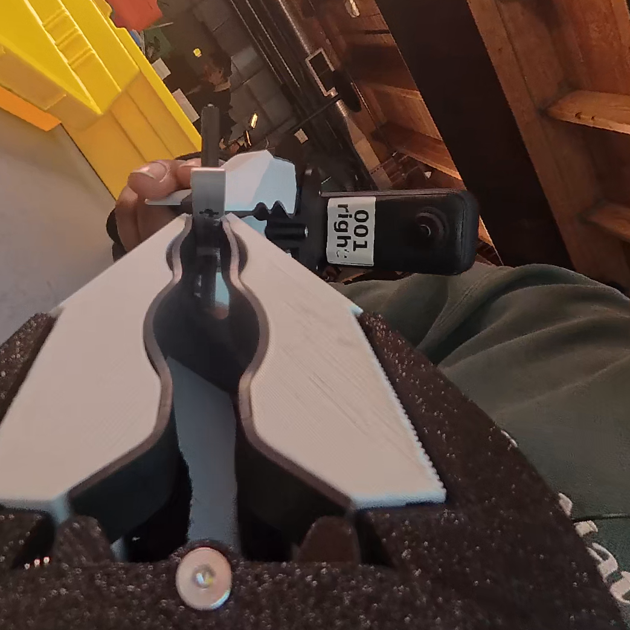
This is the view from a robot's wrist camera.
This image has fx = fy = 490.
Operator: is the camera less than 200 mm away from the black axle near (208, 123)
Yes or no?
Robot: Yes.
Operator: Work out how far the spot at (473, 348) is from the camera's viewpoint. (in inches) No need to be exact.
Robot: 15 in from the camera.
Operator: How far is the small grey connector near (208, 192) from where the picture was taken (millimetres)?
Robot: It's 128 mm away.
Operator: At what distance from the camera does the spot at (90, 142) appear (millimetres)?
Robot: Somewhere near 447 mm.
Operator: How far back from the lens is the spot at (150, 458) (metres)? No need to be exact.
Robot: Roughly 0.07 m from the viewpoint.
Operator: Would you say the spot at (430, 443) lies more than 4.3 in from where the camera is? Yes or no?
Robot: No.
